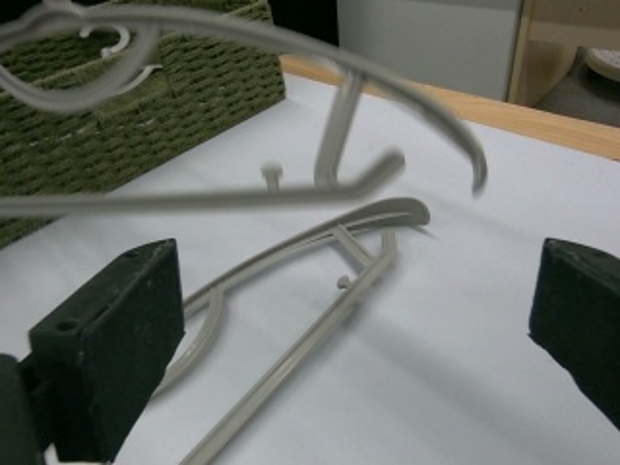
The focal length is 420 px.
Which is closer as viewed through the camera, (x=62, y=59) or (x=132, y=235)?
(x=132, y=235)

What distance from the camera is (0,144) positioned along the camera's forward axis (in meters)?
0.359

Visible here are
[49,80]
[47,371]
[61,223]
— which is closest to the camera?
[47,371]

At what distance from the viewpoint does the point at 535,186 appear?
0.349 m

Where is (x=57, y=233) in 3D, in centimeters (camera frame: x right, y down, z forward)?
(-23.8, 0.1, 39.8)

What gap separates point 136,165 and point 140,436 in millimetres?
291

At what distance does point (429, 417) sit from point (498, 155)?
26.3 cm

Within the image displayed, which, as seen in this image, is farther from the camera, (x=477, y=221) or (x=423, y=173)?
(x=423, y=173)

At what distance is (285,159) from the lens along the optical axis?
43.6cm

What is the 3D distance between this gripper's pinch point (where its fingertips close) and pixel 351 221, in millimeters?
225

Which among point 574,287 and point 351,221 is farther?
point 351,221

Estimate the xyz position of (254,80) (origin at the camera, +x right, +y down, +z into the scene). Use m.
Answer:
(-0.066, -0.182, 0.504)

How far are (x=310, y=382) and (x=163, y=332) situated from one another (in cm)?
17.9

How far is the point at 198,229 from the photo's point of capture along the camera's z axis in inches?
14.64

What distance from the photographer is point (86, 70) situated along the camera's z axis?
0.381 meters

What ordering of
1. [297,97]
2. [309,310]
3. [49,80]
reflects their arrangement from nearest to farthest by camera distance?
[309,310] → [49,80] → [297,97]

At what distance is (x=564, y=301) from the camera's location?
0.082 m

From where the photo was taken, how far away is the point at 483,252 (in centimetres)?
30.5

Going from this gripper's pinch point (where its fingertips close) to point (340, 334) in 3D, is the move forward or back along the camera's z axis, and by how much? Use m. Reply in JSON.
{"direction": "forward", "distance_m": 0.159}

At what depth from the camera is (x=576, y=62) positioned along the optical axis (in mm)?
1744

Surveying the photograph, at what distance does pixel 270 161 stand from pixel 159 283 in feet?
1.193

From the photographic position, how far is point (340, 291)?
29.7 centimetres

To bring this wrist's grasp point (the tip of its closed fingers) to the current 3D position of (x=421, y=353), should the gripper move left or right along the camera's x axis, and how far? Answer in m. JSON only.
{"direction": "right", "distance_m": 0.056}

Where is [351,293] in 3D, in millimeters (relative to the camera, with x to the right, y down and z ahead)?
(28, 41, 284)

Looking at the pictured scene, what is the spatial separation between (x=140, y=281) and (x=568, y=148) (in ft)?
1.473

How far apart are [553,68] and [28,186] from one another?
5.802ft

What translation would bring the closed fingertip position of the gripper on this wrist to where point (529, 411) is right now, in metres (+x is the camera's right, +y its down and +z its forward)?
(0.105, 0.086, 0.105)
